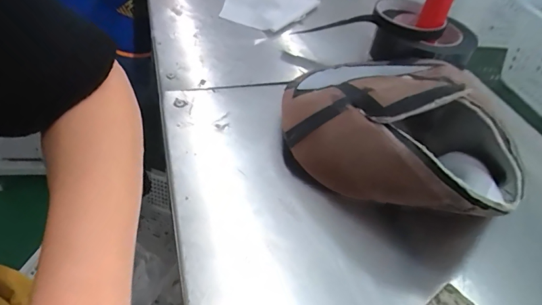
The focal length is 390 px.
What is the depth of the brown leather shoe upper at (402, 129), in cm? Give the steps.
Edge pixels: (281, 121), (519, 156)
Physical span ≈ 21.2 cm
Span in the image = √((519 - 281)² + (156 - 121)²) = 241 px
Depth = focal length · physical span / span in the image = 390 · 21.2 / 241 = 34.3 cm
